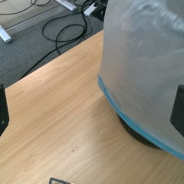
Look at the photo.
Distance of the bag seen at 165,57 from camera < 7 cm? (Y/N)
N
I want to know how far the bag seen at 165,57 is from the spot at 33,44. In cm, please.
I'd say 148.2 cm.
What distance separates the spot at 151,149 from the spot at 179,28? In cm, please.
It comes to 27.7 cm.
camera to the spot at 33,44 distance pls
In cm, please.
The camera is 145.0 cm from the spot at 33,44.
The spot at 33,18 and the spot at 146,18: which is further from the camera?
I'd go with the spot at 33,18.
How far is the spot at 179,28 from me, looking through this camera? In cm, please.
It's roughly 13.6 cm from the lens.
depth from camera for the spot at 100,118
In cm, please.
38.5 cm or so.
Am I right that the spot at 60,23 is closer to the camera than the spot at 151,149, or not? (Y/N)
N
